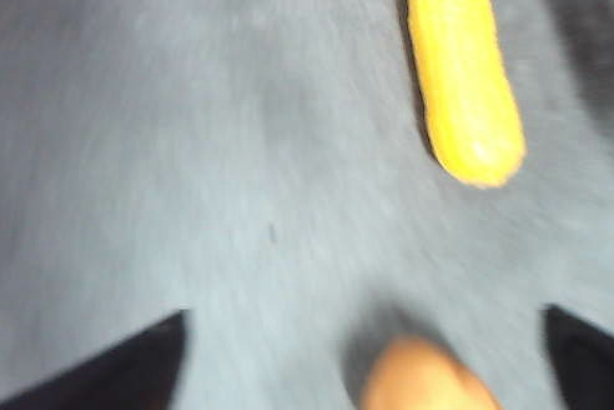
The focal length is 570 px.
Operator: If I'm looking through this camera, how far away is the yellow corn cob @ (471, 104)?
Robot: Roughly 283 millimeters
Operator: Right or left: which way to slide the gripper toward the yellow corn cob @ (471, 104)?
Robot: Right
Operator: In the gripper's frame of reference, is the yellow corn cob @ (471, 104) up or down from the jaws' axis, and how much?
Robot: Up 22 millimeters
